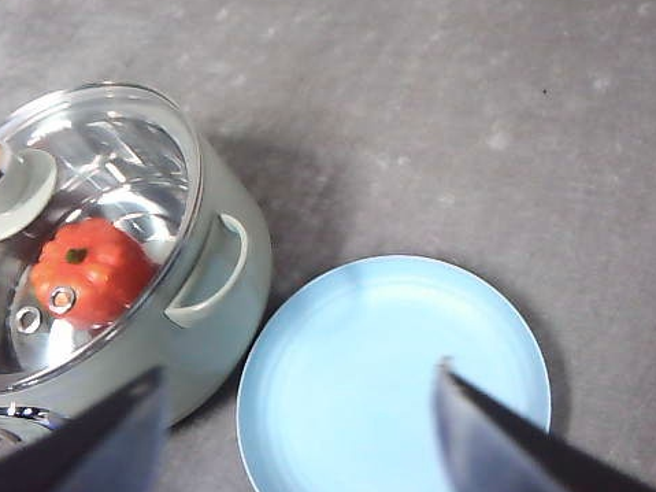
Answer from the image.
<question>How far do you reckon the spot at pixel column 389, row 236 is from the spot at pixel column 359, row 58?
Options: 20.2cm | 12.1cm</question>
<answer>20.2cm</answer>
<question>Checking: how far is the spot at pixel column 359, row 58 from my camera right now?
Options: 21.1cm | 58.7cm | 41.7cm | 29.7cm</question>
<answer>58.7cm</answer>
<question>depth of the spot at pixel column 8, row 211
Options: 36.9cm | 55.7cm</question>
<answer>36.9cm</answer>
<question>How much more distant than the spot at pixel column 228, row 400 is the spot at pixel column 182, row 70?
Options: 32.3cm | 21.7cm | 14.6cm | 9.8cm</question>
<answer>21.7cm</answer>
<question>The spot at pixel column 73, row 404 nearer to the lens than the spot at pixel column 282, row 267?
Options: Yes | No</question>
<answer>Yes</answer>
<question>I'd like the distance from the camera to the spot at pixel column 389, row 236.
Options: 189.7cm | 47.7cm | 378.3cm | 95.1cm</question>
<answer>47.7cm</answer>
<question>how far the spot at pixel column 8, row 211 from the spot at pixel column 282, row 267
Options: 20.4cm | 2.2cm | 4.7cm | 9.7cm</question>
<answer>20.4cm</answer>
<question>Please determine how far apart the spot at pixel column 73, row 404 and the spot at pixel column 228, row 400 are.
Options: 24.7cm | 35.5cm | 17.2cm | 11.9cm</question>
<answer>11.9cm</answer>
